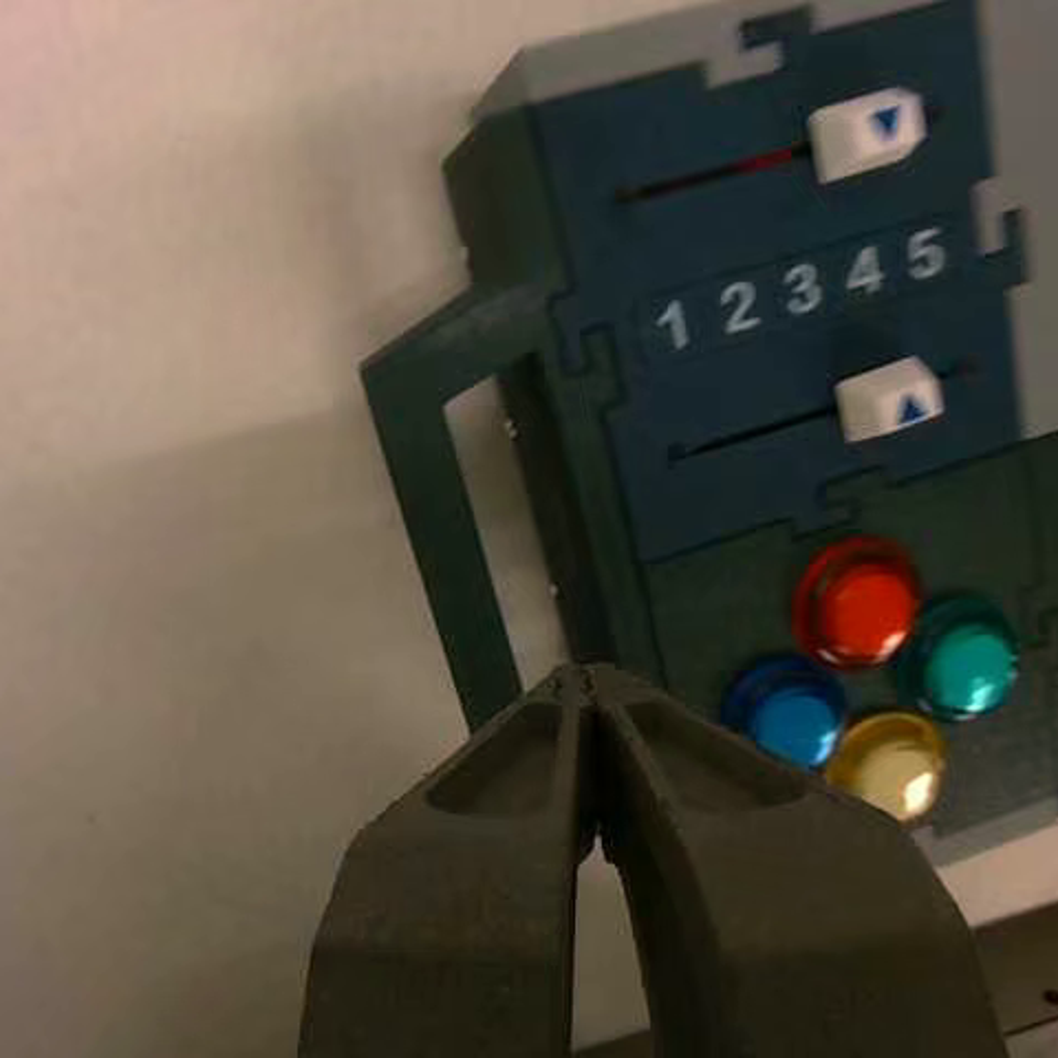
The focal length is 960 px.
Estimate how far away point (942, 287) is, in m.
0.22
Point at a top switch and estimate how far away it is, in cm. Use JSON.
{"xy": [867, 131], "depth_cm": 19.1}
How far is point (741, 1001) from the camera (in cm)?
7.2
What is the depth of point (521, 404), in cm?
22.3
